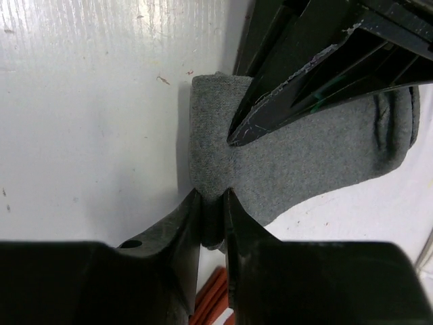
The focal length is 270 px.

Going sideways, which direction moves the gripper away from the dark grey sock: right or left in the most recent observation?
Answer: left
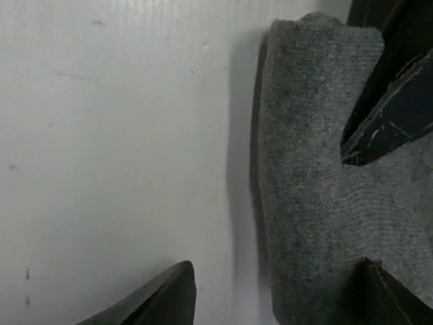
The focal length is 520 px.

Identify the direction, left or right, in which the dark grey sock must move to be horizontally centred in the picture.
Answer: left
